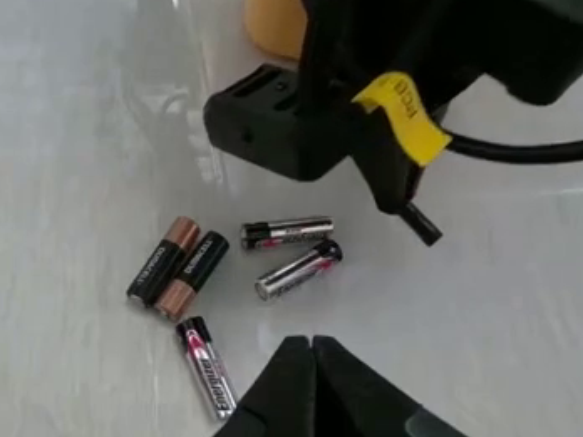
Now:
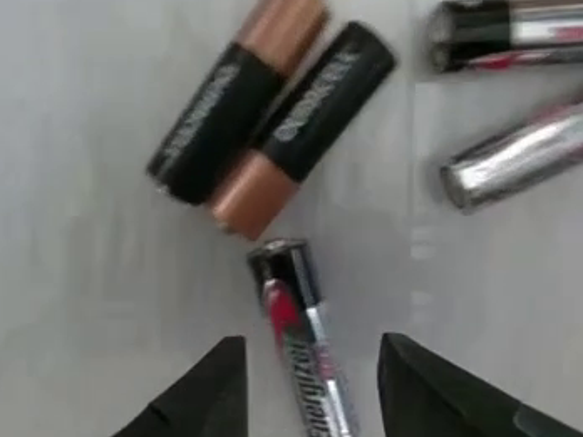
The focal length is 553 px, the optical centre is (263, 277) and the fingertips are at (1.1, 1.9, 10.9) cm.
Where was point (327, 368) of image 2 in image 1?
[220, 370]
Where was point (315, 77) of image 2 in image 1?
[198, 250]
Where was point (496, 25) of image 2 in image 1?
[262, 231]
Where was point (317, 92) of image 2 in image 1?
[199, 255]
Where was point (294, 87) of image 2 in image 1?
[189, 255]
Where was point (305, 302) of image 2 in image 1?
[205, 340]
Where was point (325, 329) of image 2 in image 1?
[216, 353]
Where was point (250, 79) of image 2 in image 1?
[170, 252]
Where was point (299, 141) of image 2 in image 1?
[196, 274]
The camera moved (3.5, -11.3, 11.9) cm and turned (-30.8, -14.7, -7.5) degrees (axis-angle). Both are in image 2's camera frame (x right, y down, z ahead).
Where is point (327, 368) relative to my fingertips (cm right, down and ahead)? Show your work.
Match in image 1: (220, 370)
Lens distortion: small
Corrected for the turn = (220, 370) rotated by (30.8, 14.7, 7.5) degrees = (376, 63)
Disparity in y = 63 - 368 = -305 px
Pixels from centre = 63 - 277 = -214 px
Depth = (focal length × move down - pixels from centre × move ahead) / disparity = (553 × (-11.3) - (-214) × 11.9) / (-305) = (-6248.9 - (-2546.6)) / (-305) = -3702.3 / (-305) = 12.1 cm
Right of the camera = (x - centre x) × depth / focal length = (327 - 263) × 12.1 / 553 = 1.4 cm
Down from the camera = (y - centre y) × depth / focal length = (368 - 277) × 12.1 / 553 = 2.0 cm
Offset = (right, down, depth) - fingertips = (1.4, 2.0, 12.1) - (1.1, 1.9, 10.9) = (0.3, 0.1, 1.2) cm
Between the fingers? maybe
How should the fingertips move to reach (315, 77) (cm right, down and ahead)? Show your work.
Match in image 1: (198, 250)
Lens distortion: small
Corrected for the turn = (198, 250) rotated by (30.8, 14.7, 7.5) degrees = (373, -92)
Disparity in y = -92 - 77 = -169 px
Pixels from centre = -92 - 277 = -369 px
Depth = (focal length × move down - pixels from centre × move ahead) / disparity = (553 × (-11.3) - (-369) × 11.9) / (-169) = (-6248.9 - (-4391.1)) / (-169) = -1857.8 / (-169) = 11.0 cm
Right of the camera = (x - centre x) × depth / focal length = (315 - 263) × 11.0 / 553 = 1.0 cm
Down from the camera = (y - centre y) × depth / focal length = (77 - 277) × 11.0 / 553 = -4.0 cm
Offset = (right, down, depth) - fingertips = (1.0, -4.0, 11.0) - (1.1, 1.9, 10.9) = (-0.1, -5.9, 0.1) cm
Between the fingers? no
